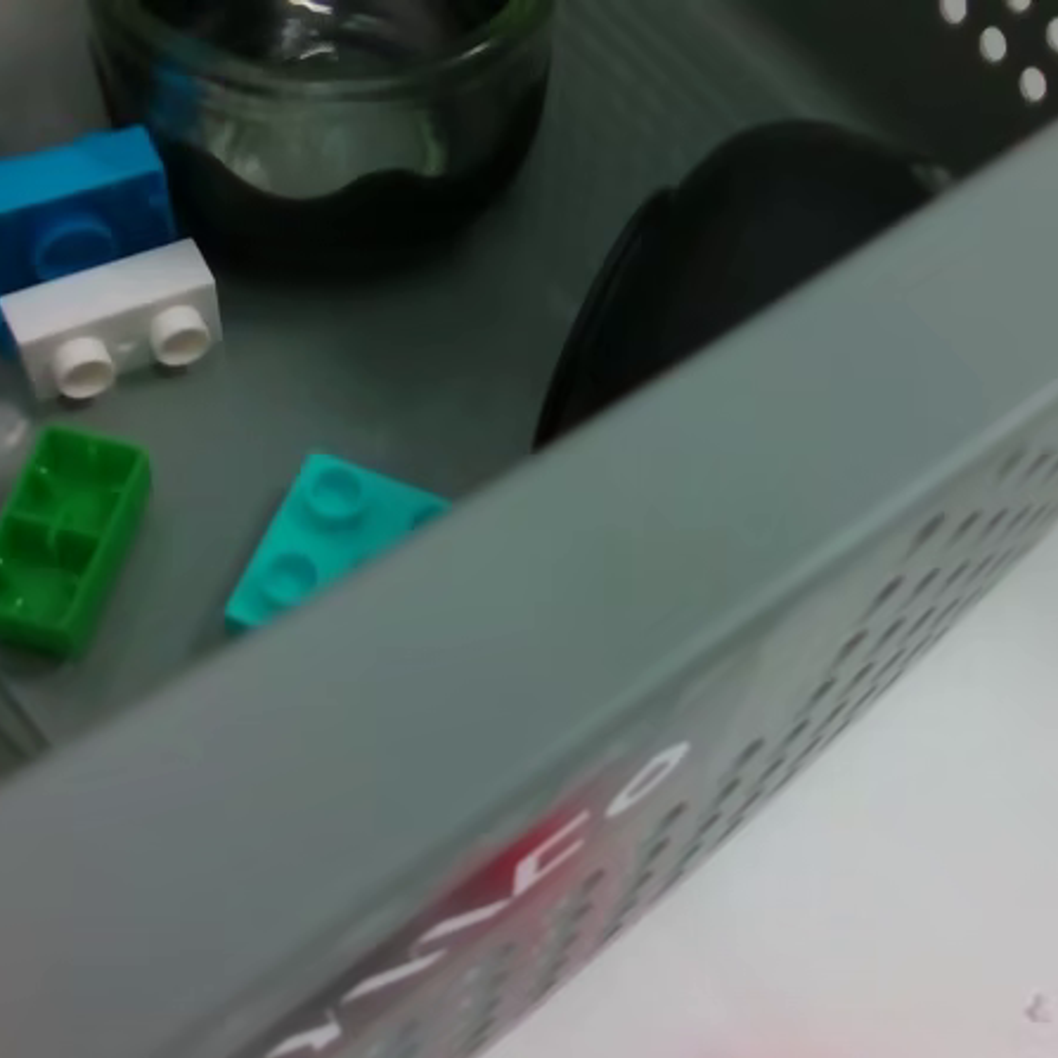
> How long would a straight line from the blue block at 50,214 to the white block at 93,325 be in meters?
0.017 metres
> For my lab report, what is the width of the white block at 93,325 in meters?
0.017 metres
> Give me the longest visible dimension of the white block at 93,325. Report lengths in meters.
0.031 metres
